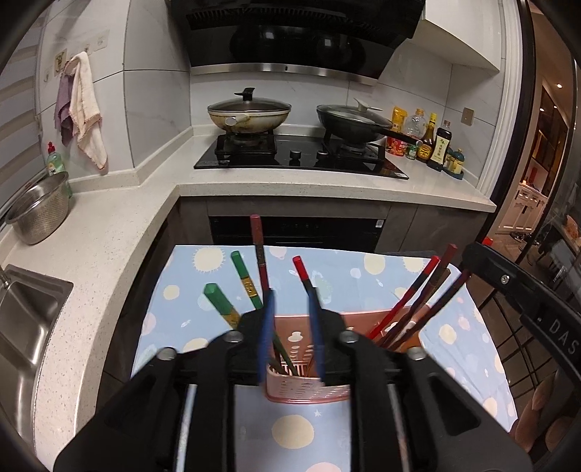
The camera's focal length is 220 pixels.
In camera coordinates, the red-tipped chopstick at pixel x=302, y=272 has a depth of 7.0 in.
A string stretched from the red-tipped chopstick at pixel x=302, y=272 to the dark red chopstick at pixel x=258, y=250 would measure 1.5 in.
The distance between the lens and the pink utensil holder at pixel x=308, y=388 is 7.2 in.
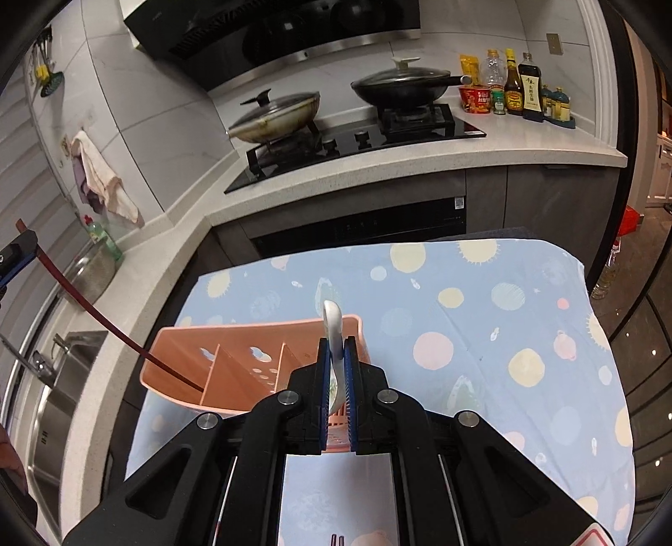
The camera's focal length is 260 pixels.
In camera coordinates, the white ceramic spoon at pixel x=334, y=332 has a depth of 4.5 in.
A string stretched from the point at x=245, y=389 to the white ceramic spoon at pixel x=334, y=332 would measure 5.8 in.
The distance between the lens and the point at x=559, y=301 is 9.9 in.
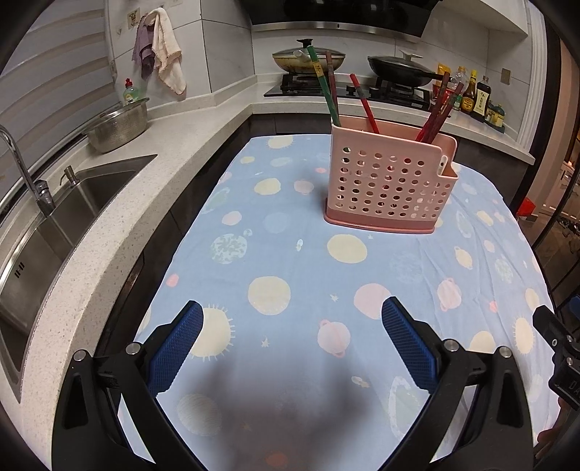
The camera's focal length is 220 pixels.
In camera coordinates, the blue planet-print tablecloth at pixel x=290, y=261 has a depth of 11.0 in.
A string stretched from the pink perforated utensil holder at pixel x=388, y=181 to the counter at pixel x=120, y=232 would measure 14.2 in.
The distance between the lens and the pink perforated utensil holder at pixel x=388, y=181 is 10.0 in.
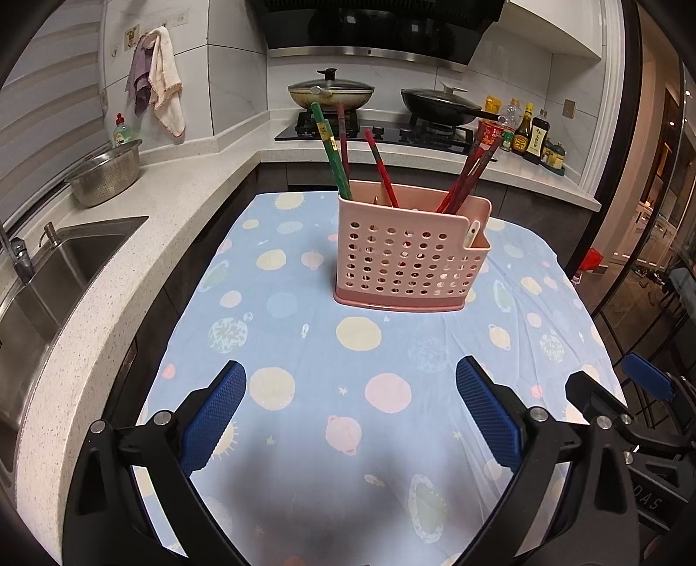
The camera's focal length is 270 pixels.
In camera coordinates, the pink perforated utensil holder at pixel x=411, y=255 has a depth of 11.3 in.
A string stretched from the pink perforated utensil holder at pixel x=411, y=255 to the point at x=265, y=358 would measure 7.8 in.
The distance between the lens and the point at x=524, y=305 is 14.2 in.
